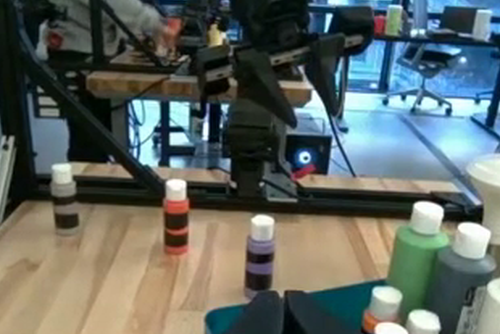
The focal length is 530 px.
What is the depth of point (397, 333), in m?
0.413
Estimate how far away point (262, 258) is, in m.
0.605
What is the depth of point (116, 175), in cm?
90.0
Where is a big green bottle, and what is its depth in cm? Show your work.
Position in the image: (423, 239)
Opposite edges: (394, 251), (433, 267)
Apparent size = sqrt((433 - 394)^2 + (267 - 251)^2) = 42 px
True size: about 3.7 cm
Depth = focal length * true size / apparent size = 530 * 3.7 / 42 = 46.7 cm
